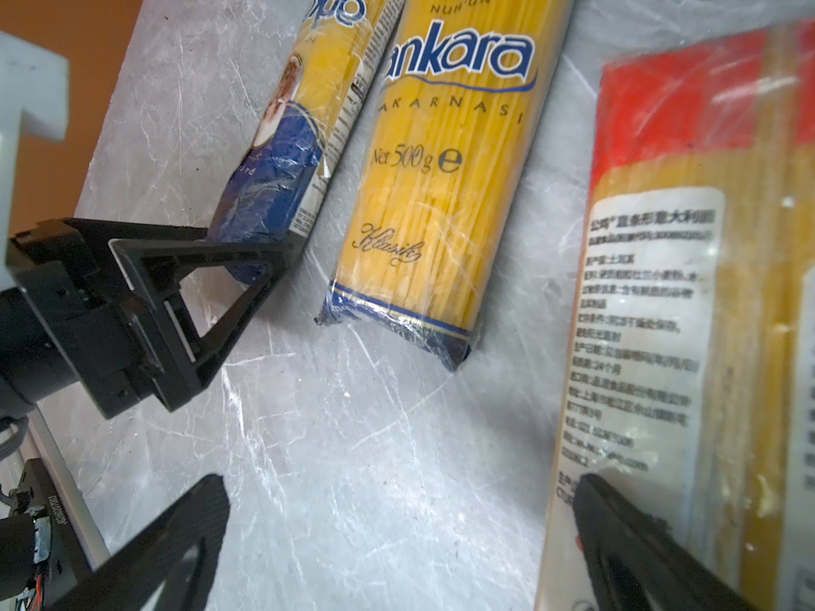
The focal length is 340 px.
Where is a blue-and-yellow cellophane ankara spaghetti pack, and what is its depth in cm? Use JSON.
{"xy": [476, 52], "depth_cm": 13.8}
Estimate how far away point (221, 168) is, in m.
0.286
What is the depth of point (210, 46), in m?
0.339
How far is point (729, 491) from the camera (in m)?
0.081
